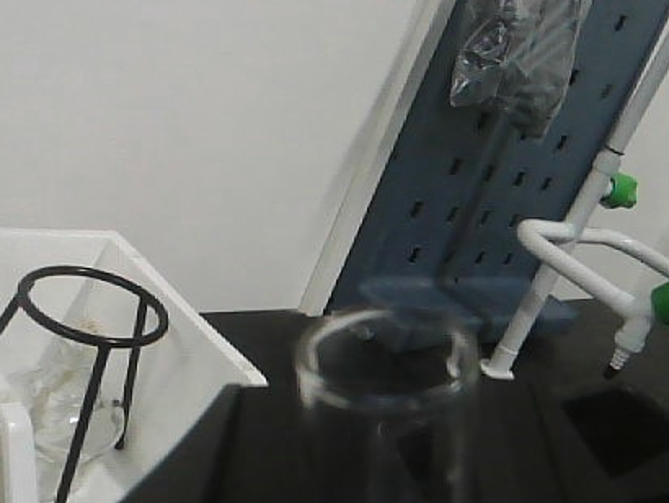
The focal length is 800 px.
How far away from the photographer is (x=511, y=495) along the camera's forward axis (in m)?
0.082

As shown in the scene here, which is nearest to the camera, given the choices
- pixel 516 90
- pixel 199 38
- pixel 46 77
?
pixel 46 77

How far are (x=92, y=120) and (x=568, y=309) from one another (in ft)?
2.390

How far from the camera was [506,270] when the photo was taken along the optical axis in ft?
3.505

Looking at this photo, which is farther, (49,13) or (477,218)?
(477,218)

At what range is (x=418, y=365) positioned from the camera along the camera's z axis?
103 millimetres

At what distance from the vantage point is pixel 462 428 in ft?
0.306

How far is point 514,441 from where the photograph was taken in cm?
9.2

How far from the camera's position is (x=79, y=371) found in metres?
0.493

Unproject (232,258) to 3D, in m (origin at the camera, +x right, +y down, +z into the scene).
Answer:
(-0.100, 0.007, 0.798)

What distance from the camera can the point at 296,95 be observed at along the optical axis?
74.1 centimetres

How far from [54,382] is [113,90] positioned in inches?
9.73

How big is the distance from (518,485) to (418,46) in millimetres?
718

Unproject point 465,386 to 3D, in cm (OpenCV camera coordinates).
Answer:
(1.6, 1.6, 9.8)

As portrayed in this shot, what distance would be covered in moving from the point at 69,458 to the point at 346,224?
45.6 cm

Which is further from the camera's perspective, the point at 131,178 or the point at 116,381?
the point at 131,178

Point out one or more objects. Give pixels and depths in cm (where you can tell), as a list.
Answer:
- black wire tripod [97,404]
- blue pegboard [501,201]: 98.0 cm

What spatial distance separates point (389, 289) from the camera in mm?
905
